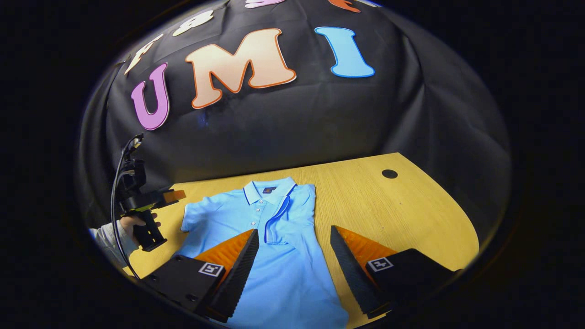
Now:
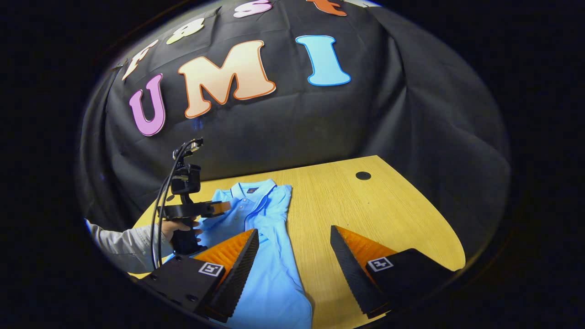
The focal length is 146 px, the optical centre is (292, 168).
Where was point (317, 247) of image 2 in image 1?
hidden
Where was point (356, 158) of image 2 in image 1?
[378, 155]
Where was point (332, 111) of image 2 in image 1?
[355, 104]
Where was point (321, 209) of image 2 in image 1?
[351, 211]
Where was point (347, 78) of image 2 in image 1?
[371, 71]
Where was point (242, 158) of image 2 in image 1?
[257, 154]
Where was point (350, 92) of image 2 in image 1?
[373, 85]
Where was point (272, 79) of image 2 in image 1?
[292, 67]
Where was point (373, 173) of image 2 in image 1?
[399, 171]
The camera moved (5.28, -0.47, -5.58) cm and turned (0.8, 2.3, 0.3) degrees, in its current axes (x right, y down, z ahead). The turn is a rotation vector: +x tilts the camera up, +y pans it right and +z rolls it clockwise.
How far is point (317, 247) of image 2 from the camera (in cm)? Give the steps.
In image 1: hidden, so can't triangulate
Estimated depth ≈ 26.7 cm
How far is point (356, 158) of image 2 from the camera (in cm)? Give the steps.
In image 1: (378, 155)
Lens distortion: too large to triangulate
Estimated depth ≈ 59.5 cm
